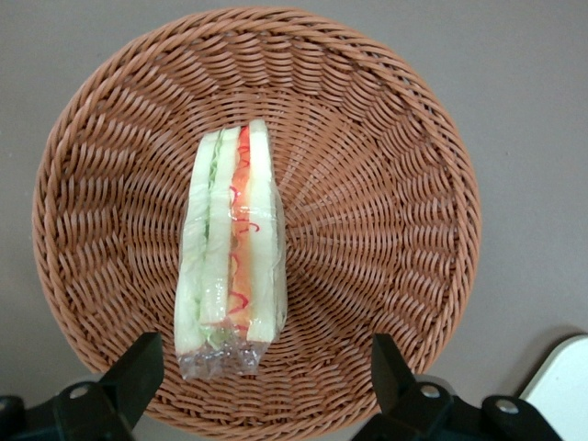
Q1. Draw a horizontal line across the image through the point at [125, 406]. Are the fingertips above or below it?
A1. In the image, the fingertips are above the point at [125, 406].

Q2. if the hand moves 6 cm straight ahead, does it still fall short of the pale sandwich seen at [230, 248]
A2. No.

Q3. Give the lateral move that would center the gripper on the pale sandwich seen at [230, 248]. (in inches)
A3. About 0.9 in to the left.

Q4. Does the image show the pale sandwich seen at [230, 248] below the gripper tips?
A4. No.

